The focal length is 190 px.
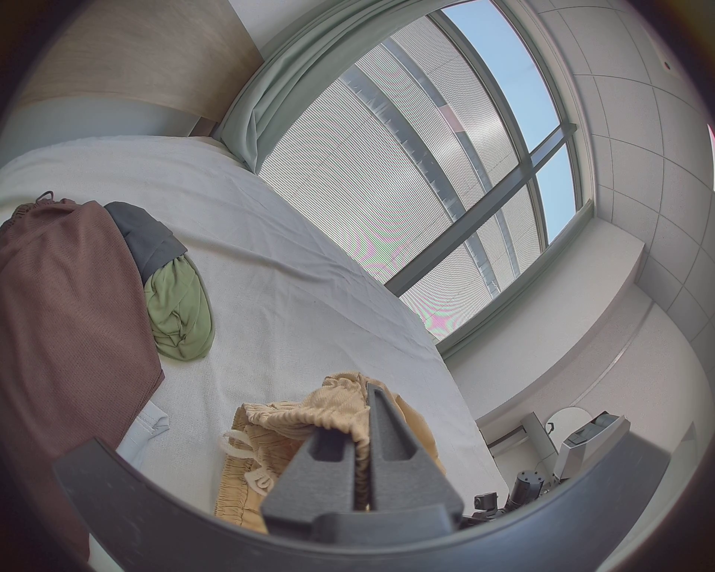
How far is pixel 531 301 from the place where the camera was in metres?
1.575

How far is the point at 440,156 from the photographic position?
3.577 feet

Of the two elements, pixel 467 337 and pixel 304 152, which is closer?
pixel 304 152

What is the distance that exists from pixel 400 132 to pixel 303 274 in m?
1.067

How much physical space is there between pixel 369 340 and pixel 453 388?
752 mm

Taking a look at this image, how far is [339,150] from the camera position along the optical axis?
0.961m

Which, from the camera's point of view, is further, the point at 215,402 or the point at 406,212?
the point at 406,212

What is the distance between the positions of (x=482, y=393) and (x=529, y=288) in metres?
1.194

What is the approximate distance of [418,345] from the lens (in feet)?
3.320

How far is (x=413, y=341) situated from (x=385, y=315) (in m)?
0.237

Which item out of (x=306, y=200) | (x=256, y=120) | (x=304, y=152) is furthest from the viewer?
(x=306, y=200)

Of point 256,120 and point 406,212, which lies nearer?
point 256,120

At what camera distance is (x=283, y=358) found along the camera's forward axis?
0.311 meters

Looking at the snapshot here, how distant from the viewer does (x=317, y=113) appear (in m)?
0.807

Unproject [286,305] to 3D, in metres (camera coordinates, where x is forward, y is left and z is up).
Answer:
(0.415, 0.157, -0.043)

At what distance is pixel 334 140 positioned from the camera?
920 mm

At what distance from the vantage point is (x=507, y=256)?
156.4 centimetres

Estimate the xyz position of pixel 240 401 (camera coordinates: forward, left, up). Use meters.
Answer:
(0.203, 0.152, -0.150)

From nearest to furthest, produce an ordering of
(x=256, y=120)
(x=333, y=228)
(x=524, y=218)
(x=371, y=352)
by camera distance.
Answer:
(x=371, y=352) < (x=256, y=120) < (x=333, y=228) < (x=524, y=218)

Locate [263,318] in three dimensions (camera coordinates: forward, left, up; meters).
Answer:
(0.336, 0.175, -0.061)

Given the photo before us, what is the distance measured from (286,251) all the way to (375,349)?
421 millimetres

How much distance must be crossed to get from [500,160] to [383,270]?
4.407 ft

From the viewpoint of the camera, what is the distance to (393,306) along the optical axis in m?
1.194
